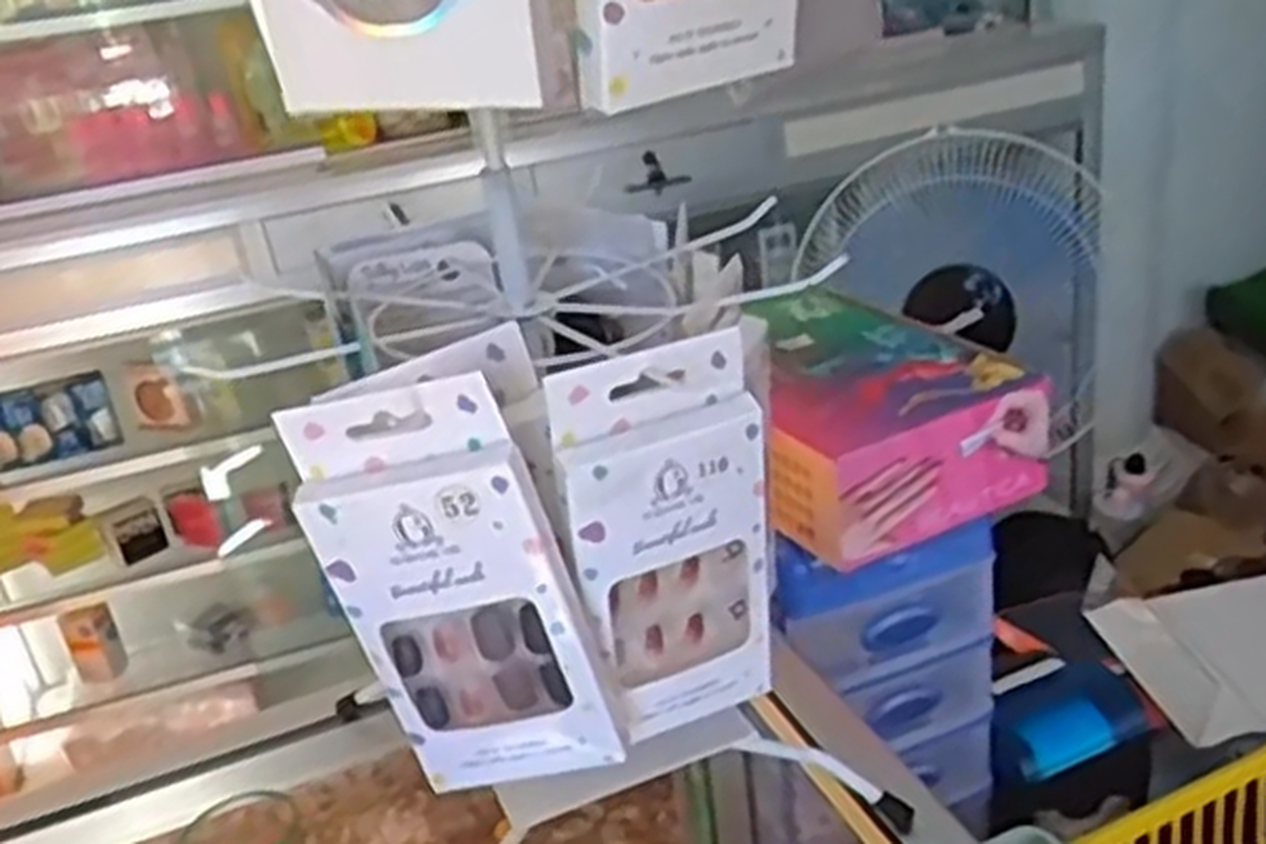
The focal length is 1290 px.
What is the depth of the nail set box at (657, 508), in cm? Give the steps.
Edges: (638, 350), (718, 712)
Real size ≈ 12.3 cm
Size in pixels = √((718 - 638)² + (712 - 350)²) = 371 px
Depth = focal length · real size / size in pixels = 1290 · 12.3 / 371 = 42.8 cm
